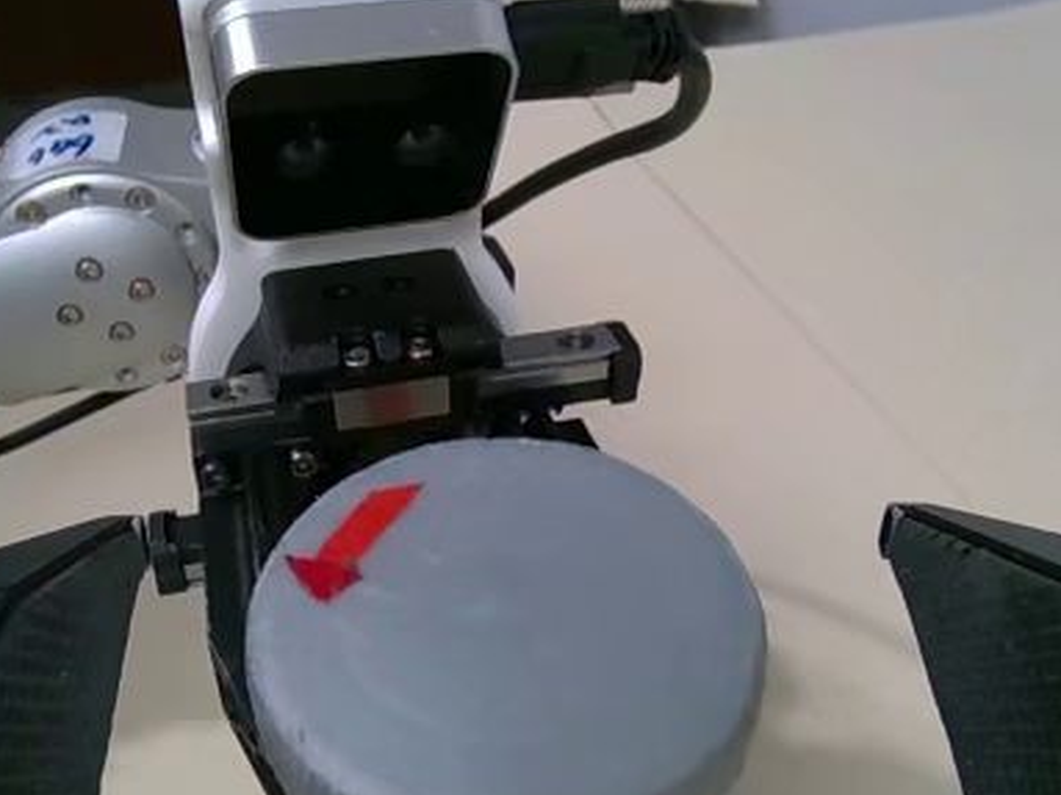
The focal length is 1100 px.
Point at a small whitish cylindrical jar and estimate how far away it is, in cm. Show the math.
Position in the image: (511, 635)
Opposite edges: (281, 779), (735, 779)
Span in the image = 735 - 281 = 454 px
Actual span ≈ 3.8 cm
Depth = focal length · actual span / span in the image = 1100 · 3.8 / 454 = 9.2 cm
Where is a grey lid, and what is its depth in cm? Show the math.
Position in the image: (522, 704)
Opposite edges: (250, 667), (763, 667)
Span in the image = 763 - 250 = 513 px
Actual span ≈ 4.5 cm
Depth = focal length · actual span / span in the image = 1100 · 4.5 / 513 = 9.6 cm
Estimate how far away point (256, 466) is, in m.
0.17
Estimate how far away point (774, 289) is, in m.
0.51
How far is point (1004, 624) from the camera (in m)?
0.09
